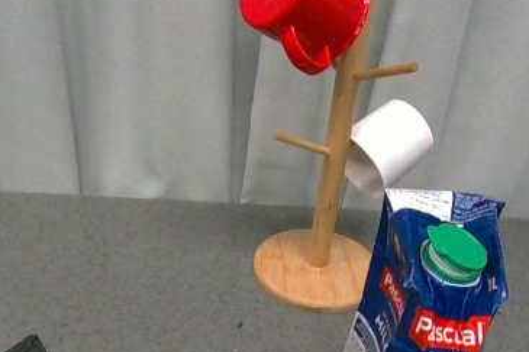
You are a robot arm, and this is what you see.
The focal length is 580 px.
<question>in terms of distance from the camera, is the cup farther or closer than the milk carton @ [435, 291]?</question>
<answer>farther</answer>
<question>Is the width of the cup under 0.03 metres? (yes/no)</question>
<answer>no</answer>
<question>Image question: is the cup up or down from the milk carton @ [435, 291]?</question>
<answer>up</answer>
